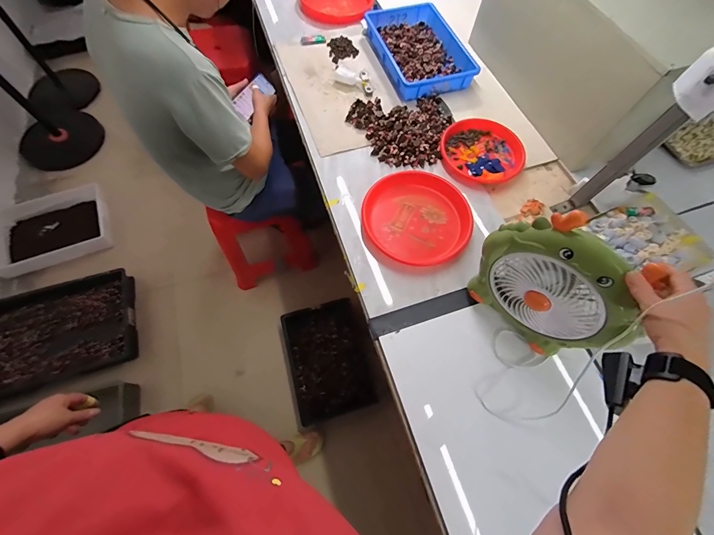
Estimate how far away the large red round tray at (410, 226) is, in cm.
69.1
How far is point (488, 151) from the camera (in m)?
0.751
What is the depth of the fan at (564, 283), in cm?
51.3
